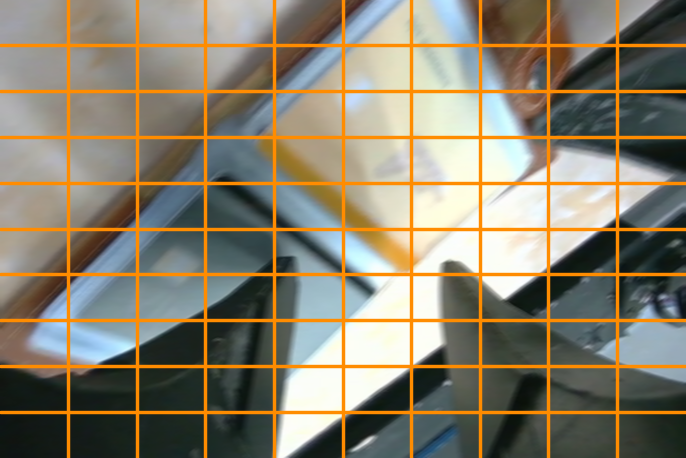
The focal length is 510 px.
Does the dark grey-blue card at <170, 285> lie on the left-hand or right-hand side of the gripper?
left
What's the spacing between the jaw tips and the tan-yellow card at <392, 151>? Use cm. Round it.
roughly 4 centimeters
